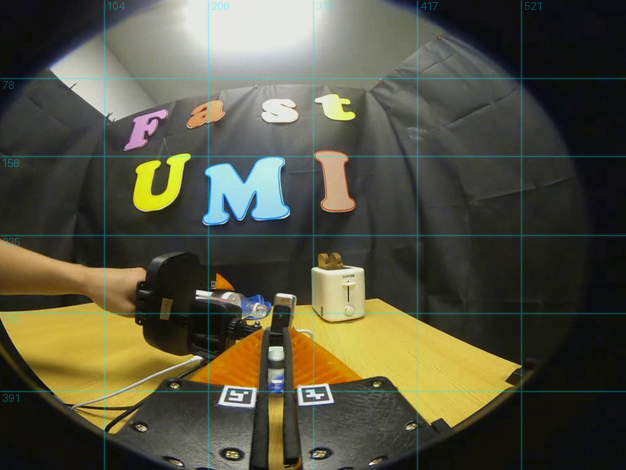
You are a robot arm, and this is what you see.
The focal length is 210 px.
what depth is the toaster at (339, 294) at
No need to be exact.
About 54 cm
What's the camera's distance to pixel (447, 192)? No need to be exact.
About 70 cm
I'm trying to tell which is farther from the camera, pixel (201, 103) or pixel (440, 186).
Pixel (201, 103)
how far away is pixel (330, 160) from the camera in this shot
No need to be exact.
About 88 cm
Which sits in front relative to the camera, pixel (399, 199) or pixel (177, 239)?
Pixel (177, 239)
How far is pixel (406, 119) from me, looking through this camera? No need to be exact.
About 87 cm
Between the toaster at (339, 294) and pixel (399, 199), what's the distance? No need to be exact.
About 55 cm
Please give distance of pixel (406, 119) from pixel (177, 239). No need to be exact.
About 127 cm
